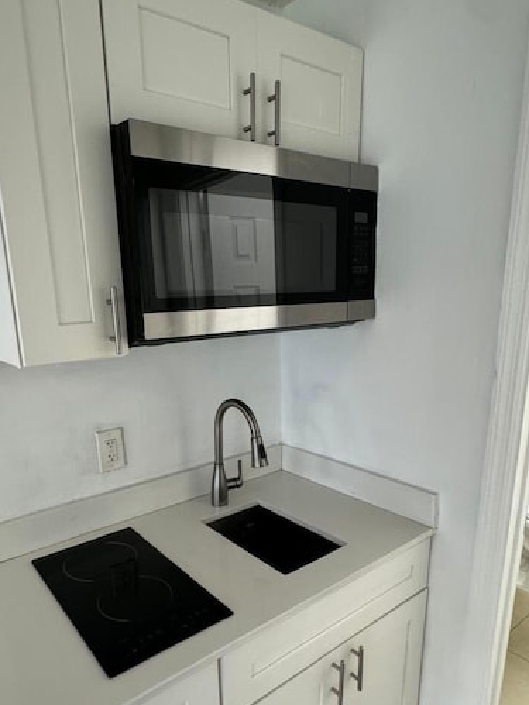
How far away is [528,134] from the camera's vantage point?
1167 millimetres

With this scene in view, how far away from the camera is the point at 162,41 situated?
3.62 feet

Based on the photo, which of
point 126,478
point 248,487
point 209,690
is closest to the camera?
point 209,690

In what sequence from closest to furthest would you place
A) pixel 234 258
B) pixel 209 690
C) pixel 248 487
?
pixel 209 690, pixel 234 258, pixel 248 487

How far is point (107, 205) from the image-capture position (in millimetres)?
1034

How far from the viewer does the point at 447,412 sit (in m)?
1.36

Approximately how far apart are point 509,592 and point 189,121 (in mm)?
1427

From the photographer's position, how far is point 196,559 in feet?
3.94

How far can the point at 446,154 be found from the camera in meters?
1.33

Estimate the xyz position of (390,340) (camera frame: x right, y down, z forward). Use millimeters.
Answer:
(365, -21, 1488)

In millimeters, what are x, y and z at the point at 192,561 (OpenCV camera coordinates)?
(-189, 551, 1185)

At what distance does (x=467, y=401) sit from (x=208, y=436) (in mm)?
789

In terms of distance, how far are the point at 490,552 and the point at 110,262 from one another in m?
1.19

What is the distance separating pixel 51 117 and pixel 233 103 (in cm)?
43

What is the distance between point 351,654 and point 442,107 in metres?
1.41

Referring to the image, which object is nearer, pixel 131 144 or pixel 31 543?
pixel 131 144

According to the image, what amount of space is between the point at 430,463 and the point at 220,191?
929 mm

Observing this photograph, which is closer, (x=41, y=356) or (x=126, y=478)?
(x=41, y=356)

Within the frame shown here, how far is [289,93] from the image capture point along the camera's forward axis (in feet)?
4.33

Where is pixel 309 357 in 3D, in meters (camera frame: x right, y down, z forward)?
(0.15, 0.03, 1.73)

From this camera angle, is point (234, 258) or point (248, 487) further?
point (248, 487)

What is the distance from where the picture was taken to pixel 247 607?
3.30ft

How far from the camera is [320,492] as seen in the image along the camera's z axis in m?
1.64
